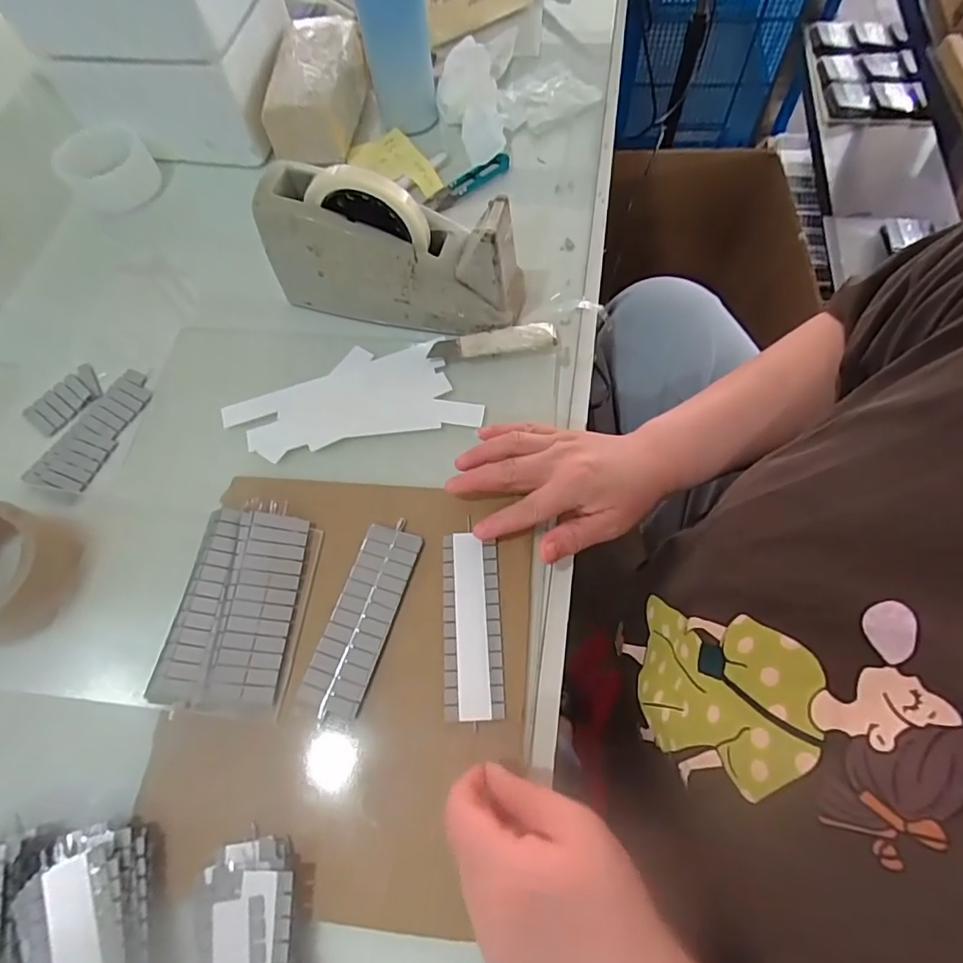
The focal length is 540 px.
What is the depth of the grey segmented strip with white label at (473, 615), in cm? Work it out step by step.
Edges: (470, 533), (473, 722)
Physical size ≈ 13.1 cm
Size in the image = √((473 − 470)² + (722 − 533)²) = 189 px
Depth = focal length × physical size ÷ size in the image = 540 × 13.1 ÷ 189 = 37.4 cm
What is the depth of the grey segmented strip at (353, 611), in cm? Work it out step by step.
Edges: (400, 520), (320, 721)
Physical size ≈ 15.0 cm
Size in the image = √((400 − 320)² + (721 − 520)²) = 216 px
Depth = focal length × physical size ÷ size in the image = 540 × 15.0 ÷ 216 = 37.5 cm
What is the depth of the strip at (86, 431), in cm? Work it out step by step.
Edges: (146, 376), (42, 489)
Physical size ≈ 13.2 cm
Size in the image = √((146 − 42)² + (489 − 376)²) = 154 px
Depth = focal length × physical size ÷ size in the image = 540 × 13.2 ÷ 154 = 46.3 cm
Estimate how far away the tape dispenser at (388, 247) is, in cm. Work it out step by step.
Edges: (254, 220), (523, 275)
Physical size ≈ 22.8 cm
Size in the image = √((523 − 254)² + (275 − 220)²) = 275 px
Depth = focal length × physical size ÷ size in the image = 540 × 22.8 ÷ 275 = 44.8 cm
